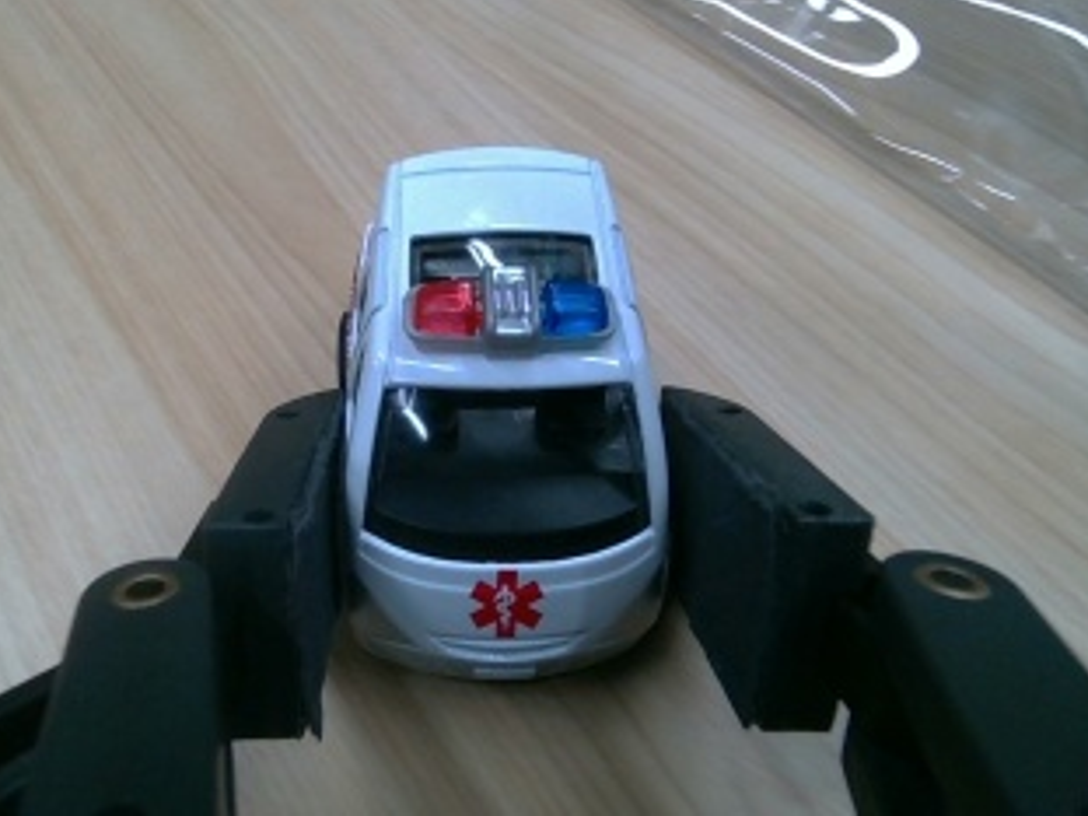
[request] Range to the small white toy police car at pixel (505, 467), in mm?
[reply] Close to 83 millimetres.
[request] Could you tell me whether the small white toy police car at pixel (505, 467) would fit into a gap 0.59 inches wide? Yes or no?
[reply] No
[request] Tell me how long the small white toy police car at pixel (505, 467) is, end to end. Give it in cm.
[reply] Estimated 6.2 centimetres.
